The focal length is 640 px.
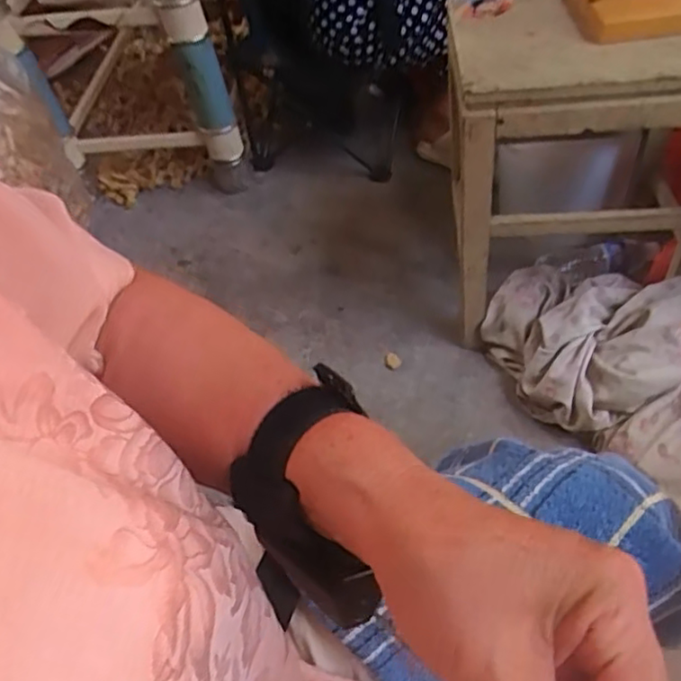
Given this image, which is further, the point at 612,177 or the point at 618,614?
the point at 612,177

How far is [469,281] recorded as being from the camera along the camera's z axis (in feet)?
3.292

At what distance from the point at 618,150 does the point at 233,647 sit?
1.101 m

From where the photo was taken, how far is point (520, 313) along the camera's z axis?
3.318 ft

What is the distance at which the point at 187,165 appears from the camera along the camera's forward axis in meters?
1.650

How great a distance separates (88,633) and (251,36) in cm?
146.3

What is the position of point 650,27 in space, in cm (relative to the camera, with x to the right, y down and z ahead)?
(40.1, -39.9, 82.7)

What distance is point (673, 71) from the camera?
0.777 meters

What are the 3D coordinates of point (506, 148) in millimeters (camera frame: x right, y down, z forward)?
(324, -362, 1244)

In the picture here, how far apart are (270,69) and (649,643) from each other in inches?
58.28

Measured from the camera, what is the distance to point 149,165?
1.690m

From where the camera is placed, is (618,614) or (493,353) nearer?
(618,614)

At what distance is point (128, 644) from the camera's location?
16.8 cm

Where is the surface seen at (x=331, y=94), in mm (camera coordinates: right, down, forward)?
(-9, -497, 1393)

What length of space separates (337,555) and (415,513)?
2.86 inches

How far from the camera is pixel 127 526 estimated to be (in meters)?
0.186

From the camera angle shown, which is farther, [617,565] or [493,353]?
[493,353]

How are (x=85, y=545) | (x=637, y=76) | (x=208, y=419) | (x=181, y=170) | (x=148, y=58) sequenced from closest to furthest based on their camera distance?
1. (x=85, y=545)
2. (x=208, y=419)
3. (x=637, y=76)
4. (x=181, y=170)
5. (x=148, y=58)

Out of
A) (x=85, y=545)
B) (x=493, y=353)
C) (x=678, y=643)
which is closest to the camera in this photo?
(x=85, y=545)

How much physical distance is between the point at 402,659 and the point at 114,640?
0.230 m

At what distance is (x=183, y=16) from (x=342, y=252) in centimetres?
49.4

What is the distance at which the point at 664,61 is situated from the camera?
0.793 metres

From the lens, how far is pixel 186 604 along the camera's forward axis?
19.0 cm
